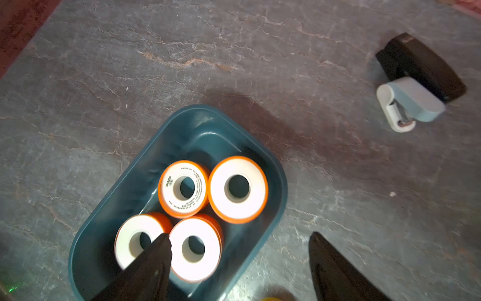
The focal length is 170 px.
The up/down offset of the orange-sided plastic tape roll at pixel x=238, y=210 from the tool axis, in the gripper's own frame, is 5.6 centimeters down.
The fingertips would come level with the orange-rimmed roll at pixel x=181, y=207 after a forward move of 10.3 centimeters.
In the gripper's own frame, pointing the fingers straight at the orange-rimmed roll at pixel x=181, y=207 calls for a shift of 7.6 centimeters left and 7.8 centimeters down.
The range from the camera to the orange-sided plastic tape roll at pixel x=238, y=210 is 18.9 centimeters.
